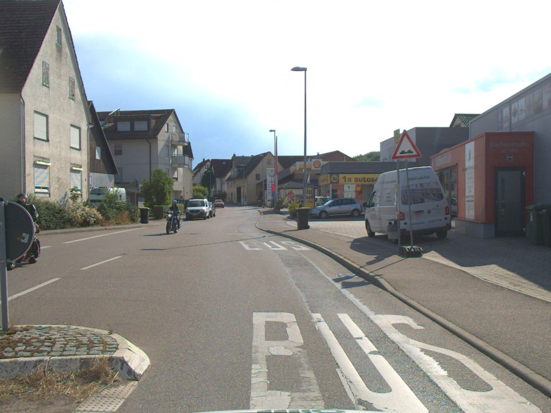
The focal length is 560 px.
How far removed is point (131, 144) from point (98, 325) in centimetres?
6249

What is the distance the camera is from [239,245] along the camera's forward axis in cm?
2010

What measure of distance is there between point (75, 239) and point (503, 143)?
642 inches

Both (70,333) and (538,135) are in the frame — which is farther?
(538,135)

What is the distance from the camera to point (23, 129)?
28.2m

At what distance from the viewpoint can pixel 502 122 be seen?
67.7 feet

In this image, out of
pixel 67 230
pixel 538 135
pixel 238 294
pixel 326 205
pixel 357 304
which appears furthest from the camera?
pixel 326 205

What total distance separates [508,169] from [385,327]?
12.4 meters

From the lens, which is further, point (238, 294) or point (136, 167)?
point (136, 167)

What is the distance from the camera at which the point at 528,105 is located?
58.8 ft

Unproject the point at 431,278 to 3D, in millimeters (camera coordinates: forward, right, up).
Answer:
(10741, 2999, -1334)

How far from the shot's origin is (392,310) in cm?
823

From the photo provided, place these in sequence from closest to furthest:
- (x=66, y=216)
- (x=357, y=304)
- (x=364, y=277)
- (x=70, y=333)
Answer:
(x=70, y=333) < (x=357, y=304) < (x=364, y=277) < (x=66, y=216)

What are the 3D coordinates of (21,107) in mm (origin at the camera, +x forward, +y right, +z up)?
(28081, -12905, 4760)

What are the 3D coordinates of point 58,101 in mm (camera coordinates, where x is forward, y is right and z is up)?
(32818, -12842, 5947)

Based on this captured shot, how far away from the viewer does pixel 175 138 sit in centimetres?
7046

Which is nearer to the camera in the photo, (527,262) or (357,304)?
(357,304)

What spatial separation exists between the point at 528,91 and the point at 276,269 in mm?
10626

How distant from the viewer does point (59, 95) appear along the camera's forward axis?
108ft

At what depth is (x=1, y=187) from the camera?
28.1 meters

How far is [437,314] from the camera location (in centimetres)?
774

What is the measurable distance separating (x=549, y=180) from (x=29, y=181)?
2422cm

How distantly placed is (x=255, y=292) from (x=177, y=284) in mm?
1736
